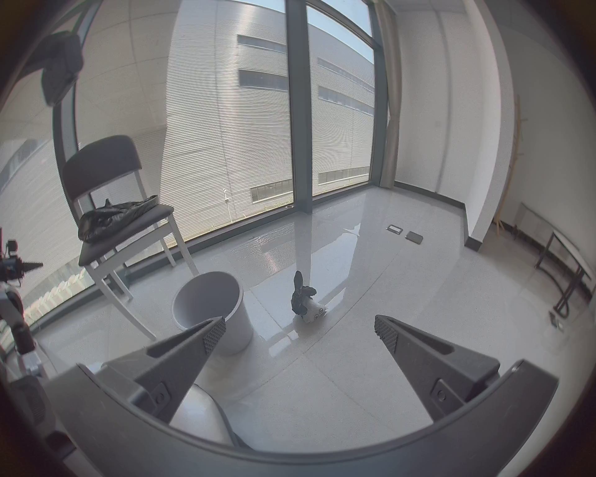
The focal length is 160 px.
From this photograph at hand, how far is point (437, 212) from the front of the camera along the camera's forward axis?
1.440 m

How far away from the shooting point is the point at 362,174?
2109 mm

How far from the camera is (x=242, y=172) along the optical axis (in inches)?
42.06

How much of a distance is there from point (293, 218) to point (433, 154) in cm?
221.9

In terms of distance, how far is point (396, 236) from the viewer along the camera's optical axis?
1.065 metres

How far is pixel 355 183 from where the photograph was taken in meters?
2.069

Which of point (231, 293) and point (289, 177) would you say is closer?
point (231, 293)

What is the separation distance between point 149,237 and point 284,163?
3.623 feet

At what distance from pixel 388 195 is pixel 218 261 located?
6.689 feet

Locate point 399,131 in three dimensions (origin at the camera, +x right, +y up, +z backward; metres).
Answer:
(1.540, 1.598, -1.868)

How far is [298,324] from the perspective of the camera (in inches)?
22.88

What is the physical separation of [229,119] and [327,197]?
115.3 centimetres

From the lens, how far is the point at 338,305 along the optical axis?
645mm

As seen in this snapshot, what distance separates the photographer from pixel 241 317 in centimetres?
43.0

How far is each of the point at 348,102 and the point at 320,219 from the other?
1428 mm

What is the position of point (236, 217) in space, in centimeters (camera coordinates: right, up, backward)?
(-46.6, 15.8, -117.6)

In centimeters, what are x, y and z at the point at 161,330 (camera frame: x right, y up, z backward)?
(-59.2, -40.2, -50.2)

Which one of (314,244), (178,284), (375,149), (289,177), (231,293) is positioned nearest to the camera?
(231,293)

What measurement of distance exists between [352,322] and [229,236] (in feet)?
3.103

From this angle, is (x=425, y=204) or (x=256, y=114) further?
(x=425, y=204)

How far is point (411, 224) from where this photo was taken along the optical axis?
1.221 meters

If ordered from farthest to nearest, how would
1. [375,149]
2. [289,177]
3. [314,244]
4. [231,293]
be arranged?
[375,149] > [289,177] > [314,244] > [231,293]

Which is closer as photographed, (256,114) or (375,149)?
(256,114)
